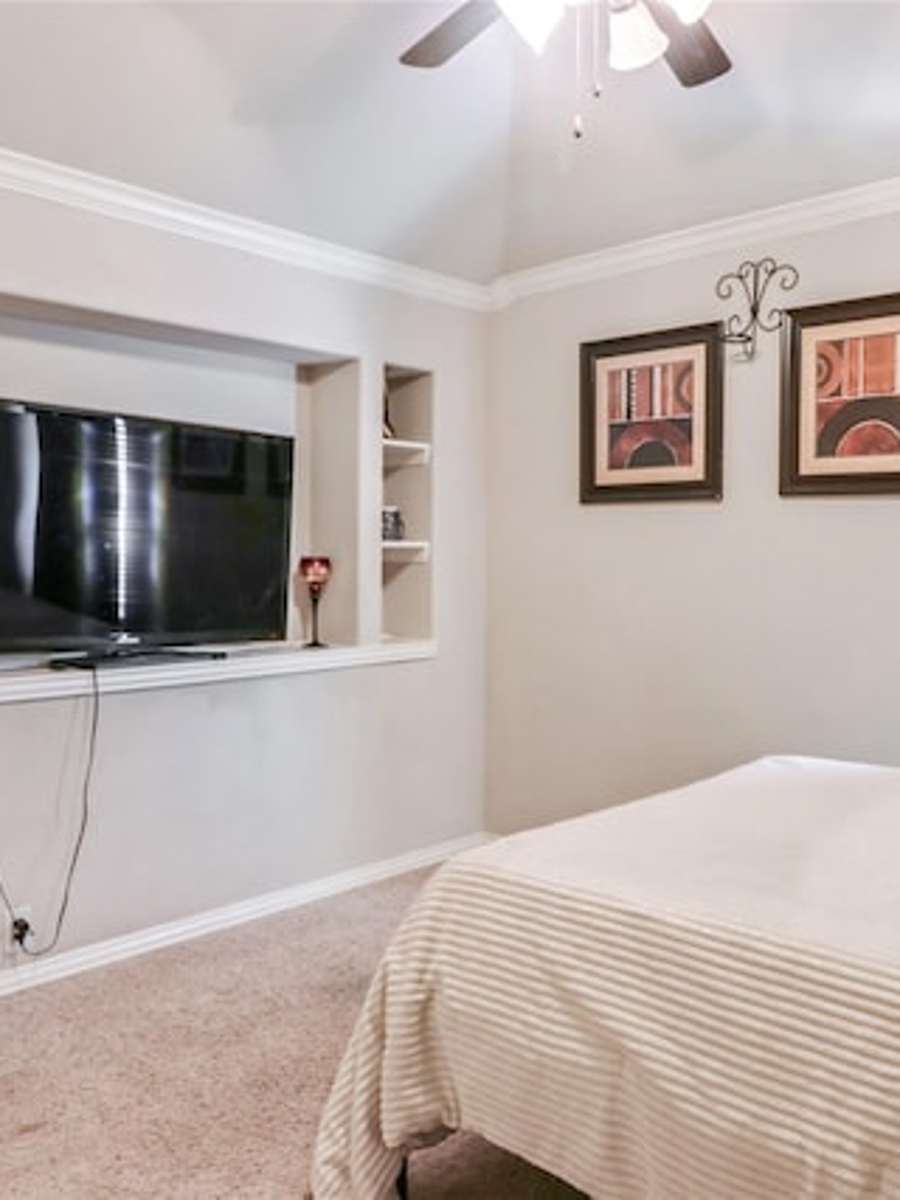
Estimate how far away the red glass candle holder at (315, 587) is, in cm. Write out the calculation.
Endpoints: (314, 555), (314, 648)
Actual size ≈ 36.2 cm
Size in the image = 648 − 555 = 93 px
Focal length ≈ 1030 px
Depth = focal length × actual size / size in the image = 1030 × 36.2 / 93 = 400.9 cm
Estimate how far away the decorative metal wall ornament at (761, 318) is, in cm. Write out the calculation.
Endpoints: (747, 259), (747, 361)
Actual size ≈ 36.3 cm
Size in the image = 361 − 259 = 102 px
Depth = focal length × actual size / size in the image = 1030 × 36.3 / 102 = 366.6 cm
